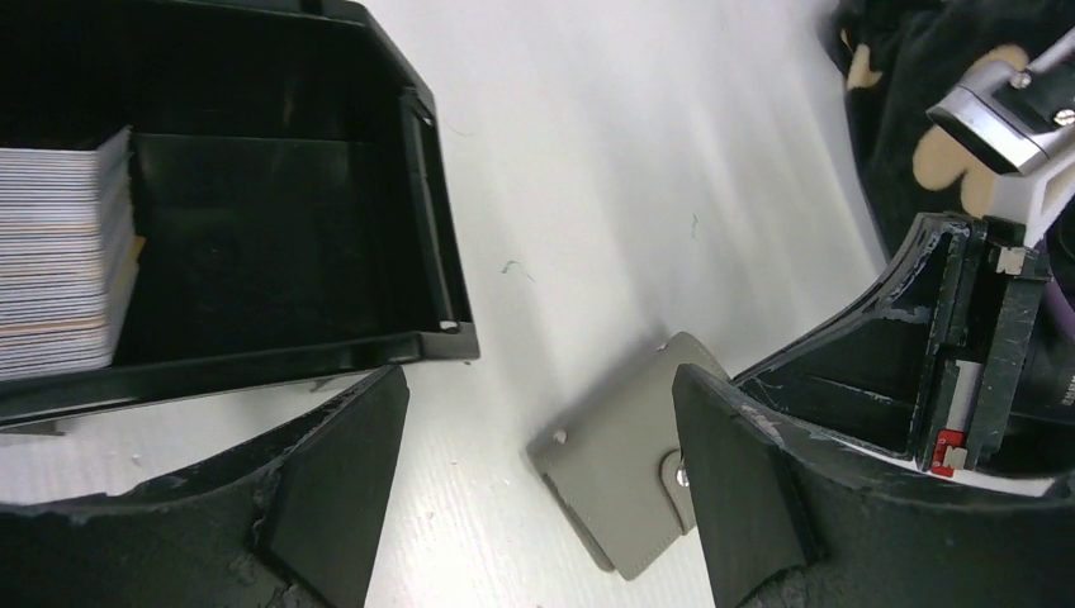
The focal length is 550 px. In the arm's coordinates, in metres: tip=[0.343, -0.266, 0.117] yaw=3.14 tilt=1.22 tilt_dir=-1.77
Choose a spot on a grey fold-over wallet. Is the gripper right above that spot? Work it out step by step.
Grey fold-over wallet: at (606, 459)
Where the gripper would land: (427, 410)
Offset right in the picture ~ 0.080 m
Offset up in the picture ~ -0.021 m
Picture right, in the arm's axes = (cos(yaw), sin(yaw)) = (cos(3.14), sin(3.14)) = (-1.000, 0.002)
Picture up, in the arm's axes = (-sin(yaw), cos(yaw)) = (-0.002, -1.000)
Move = offset right * picture right + offset up * picture up = 0.080 * (-1.000, 0.002) + (-0.021) * (-0.002, -1.000) = (-0.080, 0.021) m
New position = tip + move = (0.343, -0.266) + (-0.080, 0.021) = (0.263, -0.245) m
Length of the move = sqrt((-0.080)**2 + 0.021**2) = 0.083 m
Lined up (within 0.02 m)? 0.083 >= 0.02, so no
